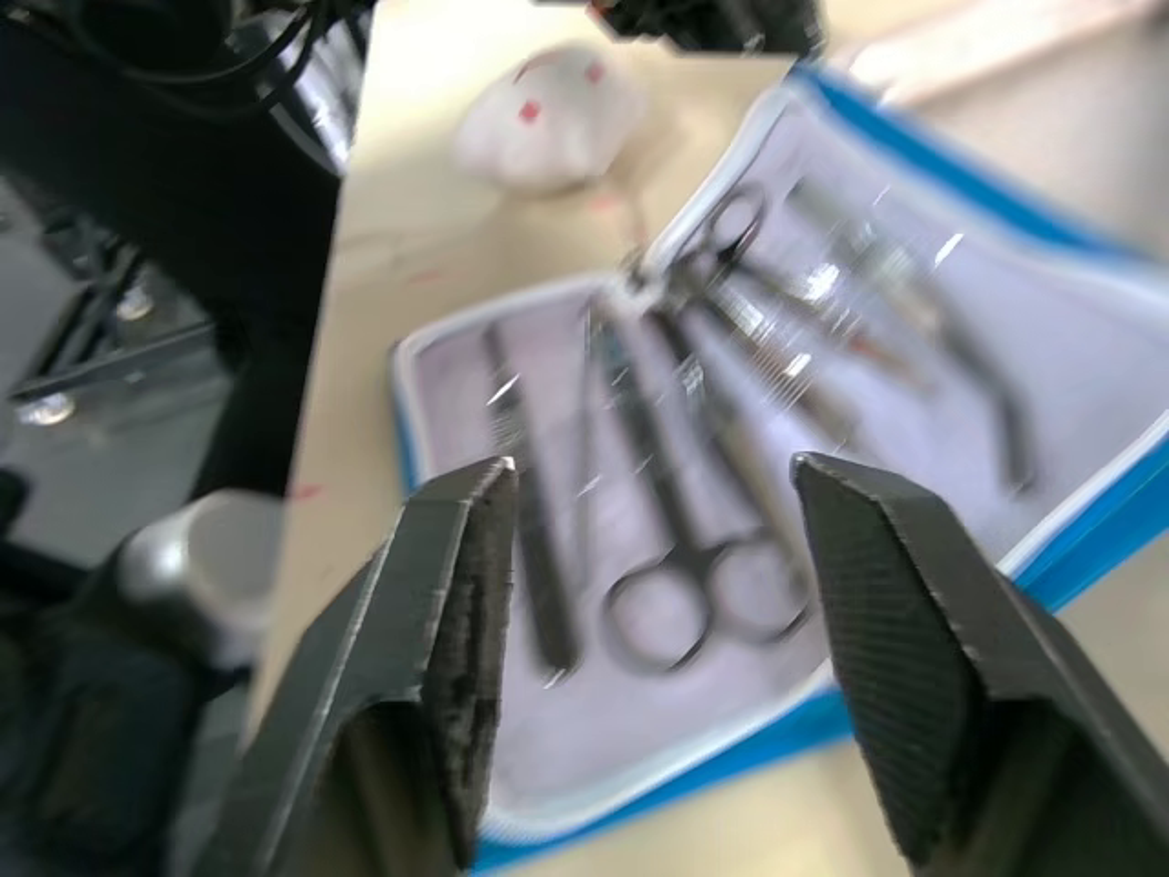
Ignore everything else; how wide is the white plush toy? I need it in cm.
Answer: 6.5
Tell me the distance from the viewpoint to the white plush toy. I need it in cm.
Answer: 29.8
